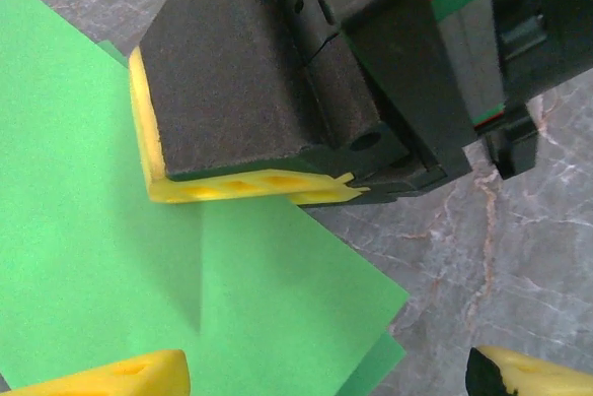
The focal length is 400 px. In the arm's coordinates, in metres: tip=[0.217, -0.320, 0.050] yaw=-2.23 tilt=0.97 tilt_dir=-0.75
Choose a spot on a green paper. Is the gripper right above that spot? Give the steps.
Green paper: pixel (386, 352)
Spot straight below the gripper: (318, 378)
Offset right in the picture ≈ 0.024 m
Offset up in the picture ≈ 0.011 m
Picture right, in the arm's axes = (cos(yaw), sin(yaw)) = (cos(-2.23), sin(-2.23)) = (-0.612, -0.790)
Picture up, in the arm's axes = (-sin(yaw), cos(yaw)) = (0.790, -0.612)
Move = offset right * picture right + offset up * picture up = 0.024 * (-0.612, -0.790) + 0.011 * (0.790, -0.612) = (-0.006, -0.026) m
Goal = tip + move = (0.217, -0.320) + (-0.006, -0.026) = (0.211, -0.346) m
Length of the move = sqrt((-0.006)^2 + (-0.026)^2) = 0.027 m
Lined up (within 0.02 m)? 0.027 >= 0.02, so no
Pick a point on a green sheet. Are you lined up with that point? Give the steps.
Green sheet: pixel (114, 275)
Spot straight below the gripper: (318, 378)
Offset right in the picture ≈ -0.062 m
Offset up in the picture ≈ 0.030 m
Picture right, in the arm's axes = (cos(yaw), sin(yaw)) = (cos(-2.23), sin(-2.23)) = (-0.612, -0.790)
Picture up, in the arm's axes = (-sin(yaw), cos(yaw)) = (0.790, -0.612)
Move = offset right * picture right + offset up * picture up = -0.062 * (-0.612, -0.790) + 0.030 * (0.790, -0.612) = (0.062, 0.031) m
Goal = tip + move = (0.217, -0.320) + (0.062, 0.031) = (0.279, -0.289) m
Length of the move = sqrt(0.062^2 + 0.031^2) = 0.069 m
Lined up (within 0.02 m)? 0.069 >= 0.02, so no
